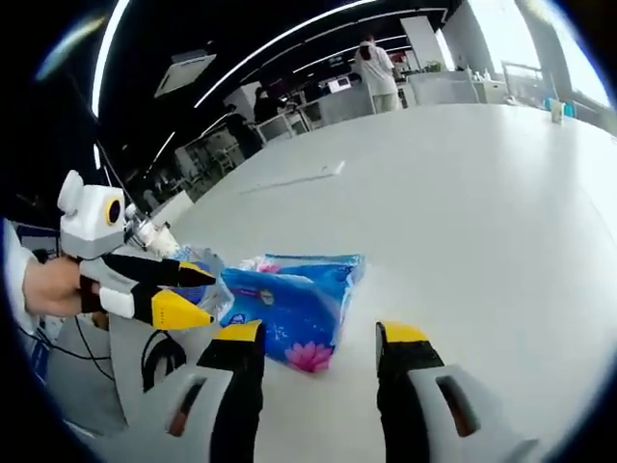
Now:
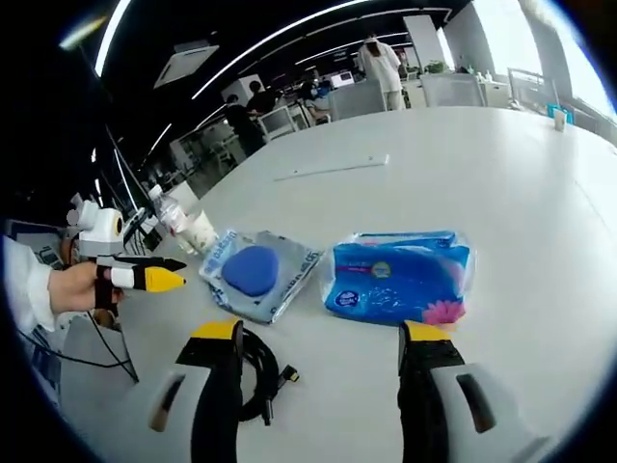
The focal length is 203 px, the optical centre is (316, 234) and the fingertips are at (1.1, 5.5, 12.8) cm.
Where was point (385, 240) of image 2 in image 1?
[288, 264]
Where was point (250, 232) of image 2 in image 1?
[200, 248]
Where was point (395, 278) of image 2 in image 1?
[278, 307]
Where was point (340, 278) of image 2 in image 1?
[238, 300]
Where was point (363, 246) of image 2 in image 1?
[247, 272]
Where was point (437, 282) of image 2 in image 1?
[315, 316]
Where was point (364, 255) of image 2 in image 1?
[247, 280]
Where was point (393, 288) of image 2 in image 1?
[277, 318]
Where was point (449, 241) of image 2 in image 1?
[353, 269]
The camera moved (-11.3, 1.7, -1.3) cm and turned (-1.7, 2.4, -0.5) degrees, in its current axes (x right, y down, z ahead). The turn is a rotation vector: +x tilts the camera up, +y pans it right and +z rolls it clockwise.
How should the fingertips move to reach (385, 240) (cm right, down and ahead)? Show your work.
Match in image 1: (288, 264)
Lens distortion: small
With the camera's turn undone = (288, 264) rotated by (1.7, -2.4, 0.5) degrees = (279, 258)
Disparity in x = 279 - 385 = -106 px
Pixels from centre = 279 - 316 = -37 px
Depth = (focal length * move right - pixels from centre * move ahead) / disparity = (203 * (-11.3) - (-37) * (-1.3)) / (-106) = (-2293.9 - 48.1) / (-106) = -2342 / (-106) = 22.1 cm
Right of the camera ≈ 7.7 cm
Down from the camera ≈ 0.7 cm
Offset = (right, down, depth) - fingertips = (7.7, 0.7, 22.1) - (1.1, 5.5, 12.8) = (6.6, -4.8, 9.3) cm
Would closing now pinch that exact spot? no
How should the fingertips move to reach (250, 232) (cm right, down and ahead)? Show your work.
Match in image 1: (200, 248)
Lens distortion: too large to triangulate
Estimated depth ≈ 33.3 cm
Right of the camera ≈ -11.4 cm
Down from the camera ≈ -0.2 cm
Offset = (right, down, depth) - fingertips = (-11.4, -0.2, 33.3) - (1.1, 5.5, 12.8) = (-12.5, -5.7, 20.5) cm
Would closing now pinch that exact spot? no
